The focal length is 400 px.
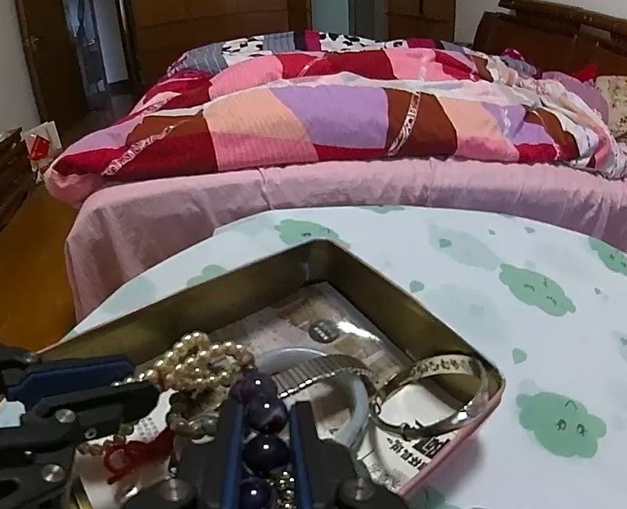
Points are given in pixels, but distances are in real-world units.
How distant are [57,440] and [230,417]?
58 millimetres

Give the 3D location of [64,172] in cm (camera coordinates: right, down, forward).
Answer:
(-54.7, -20.5, 76.3)

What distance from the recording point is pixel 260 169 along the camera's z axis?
81.4 cm

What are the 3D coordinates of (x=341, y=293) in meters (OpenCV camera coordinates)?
(0.019, 0.026, 0.270)

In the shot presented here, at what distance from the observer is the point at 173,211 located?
772 mm

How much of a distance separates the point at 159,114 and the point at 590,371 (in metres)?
0.98

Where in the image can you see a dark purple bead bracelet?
(262,453)

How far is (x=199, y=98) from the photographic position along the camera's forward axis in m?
1.01

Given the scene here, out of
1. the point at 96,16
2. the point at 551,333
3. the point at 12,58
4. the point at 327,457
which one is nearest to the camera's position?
the point at 327,457

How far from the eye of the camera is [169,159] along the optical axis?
780mm

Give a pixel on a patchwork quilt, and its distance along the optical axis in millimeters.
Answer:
(371, 129), 854 millimeters

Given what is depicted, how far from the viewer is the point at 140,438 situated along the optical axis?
0.17 metres

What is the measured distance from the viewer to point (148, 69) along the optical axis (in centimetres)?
282.4

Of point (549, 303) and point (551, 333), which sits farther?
point (549, 303)

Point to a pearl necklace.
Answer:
(200, 356)

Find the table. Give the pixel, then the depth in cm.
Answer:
(565,390), 21.2 cm

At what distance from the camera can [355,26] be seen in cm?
338.7

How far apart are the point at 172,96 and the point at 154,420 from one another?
3.909 ft

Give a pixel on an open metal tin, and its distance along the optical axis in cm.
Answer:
(337, 258), 25.7 cm

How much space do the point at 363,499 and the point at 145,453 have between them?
0.14m

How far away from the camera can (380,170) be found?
2.783 feet

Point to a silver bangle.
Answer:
(435,390)

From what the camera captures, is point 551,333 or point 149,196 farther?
point 149,196
